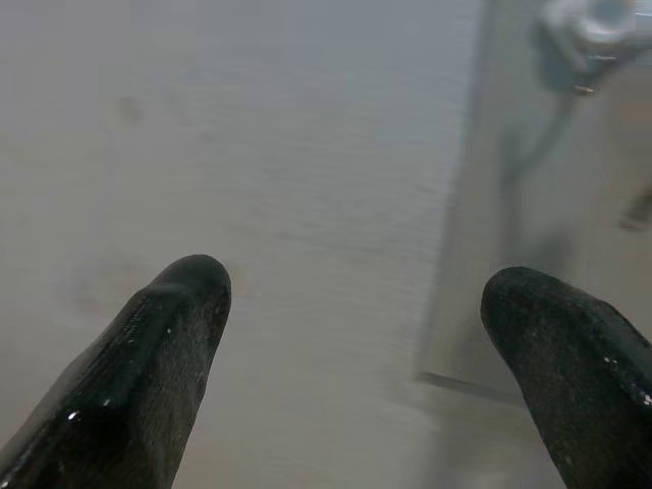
Say the depth of the point at <598, 390>. Answer: about 0.065m
Which sits closer to the camera, the point at <207, 263> or the point at <228, 136>, in this frame? Answer: the point at <207, 263>
What's the distance to the point at <316, 278> from the camera position? Answer: about 0.261m
